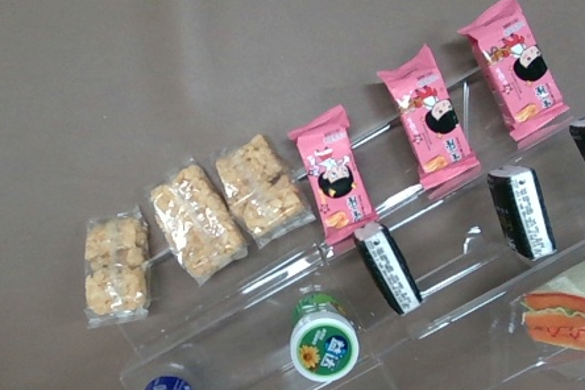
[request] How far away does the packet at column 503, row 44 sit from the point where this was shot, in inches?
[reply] It's 18.2 in away.
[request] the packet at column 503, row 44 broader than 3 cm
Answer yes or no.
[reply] Yes.
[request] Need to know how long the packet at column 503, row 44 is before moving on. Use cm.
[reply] Roughly 12.1 cm.
